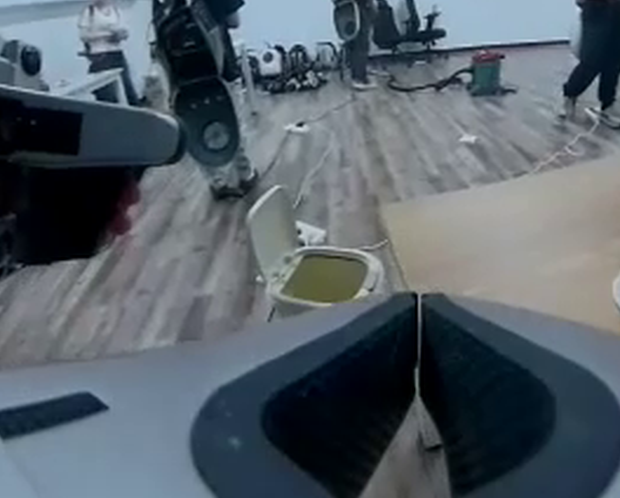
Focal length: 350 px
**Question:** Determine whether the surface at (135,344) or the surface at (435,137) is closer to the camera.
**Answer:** the surface at (135,344)

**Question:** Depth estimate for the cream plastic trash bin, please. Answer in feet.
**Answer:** 3.7 feet

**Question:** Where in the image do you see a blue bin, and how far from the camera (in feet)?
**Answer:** not in this picture

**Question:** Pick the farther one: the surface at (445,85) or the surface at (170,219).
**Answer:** the surface at (445,85)

